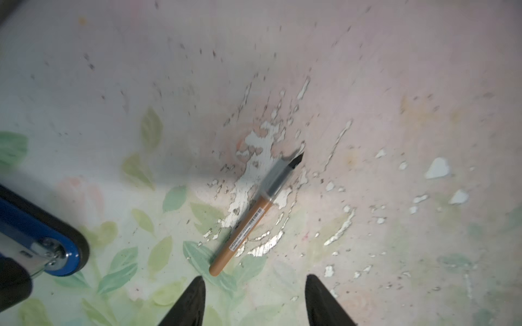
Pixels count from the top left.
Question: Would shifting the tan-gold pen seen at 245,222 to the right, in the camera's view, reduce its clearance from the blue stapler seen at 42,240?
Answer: no

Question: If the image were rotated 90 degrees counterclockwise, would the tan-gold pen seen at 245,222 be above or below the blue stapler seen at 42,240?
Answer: above

